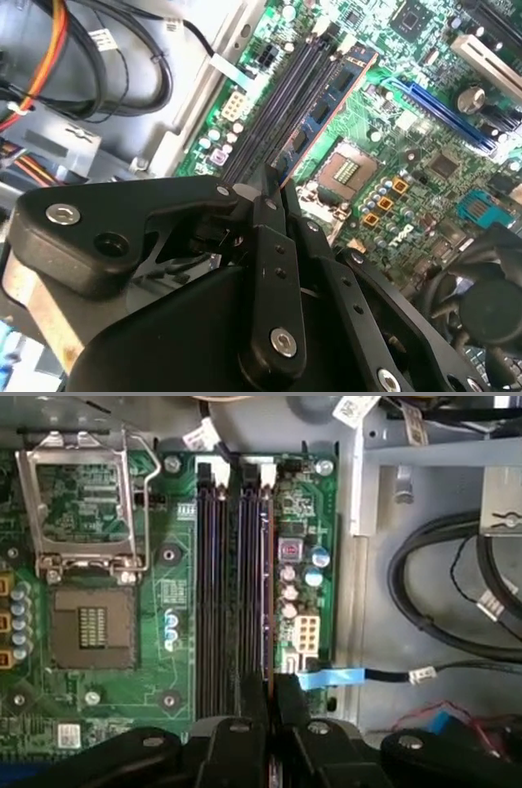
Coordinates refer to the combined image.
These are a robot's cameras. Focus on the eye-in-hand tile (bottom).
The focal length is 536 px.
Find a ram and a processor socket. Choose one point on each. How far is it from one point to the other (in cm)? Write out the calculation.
Ram: at (269, 605), depth ≈ 26.4 cm
Processor socket: at (88, 634), depth ≈ 26.4 cm
Gap across the image ≈ 9.1 cm
Depth gap = 26.4 − 26.4 = 0.0 cm
Distance = √(gap across the image² + depth gap²) = √(9.1² + 0.0²) = 9.1 cm
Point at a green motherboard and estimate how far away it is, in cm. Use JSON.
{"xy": [123, 687], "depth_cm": 27.0}
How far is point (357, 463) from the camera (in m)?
0.26
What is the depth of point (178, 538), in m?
0.26
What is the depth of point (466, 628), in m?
0.29
